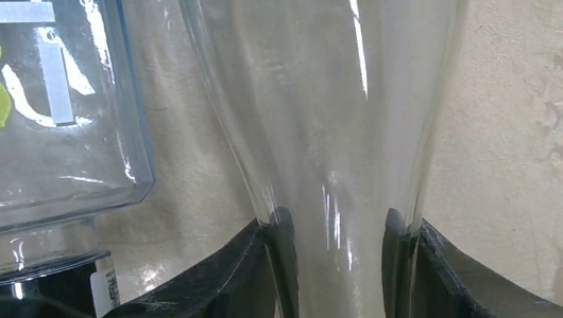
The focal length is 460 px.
Say the depth of the surface at [52, 22]. Reply in plain English. Answer: Roughly 113 millimeters from the viewpoint.
Which of the surface at [182, 297] or the surface at [406, 84] is the shorter distance from the camera? Reply in plain English. Answer: It's the surface at [182, 297].
How far is the surface at [192, 163] from where the picture was taken? Reply in plain English. Answer: 188 millimeters or so.
How far into the scene is the surface at [403, 43], counting from the camera? Reply in plain English. Answer: 203 millimeters or so.
depth from camera for the surface at [187, 41]
Reply in plain English. Answer: That's 188 millimeters.
Along the viewing direction, how far away is the surface at [316, 87]? Reply in plain English. Answer: Depth: 196 millimeters.
Q: distance between the surface at [406, 84] and the surface at [403, 43]? Reply in plain English. Answer: Around 18 millimeters.
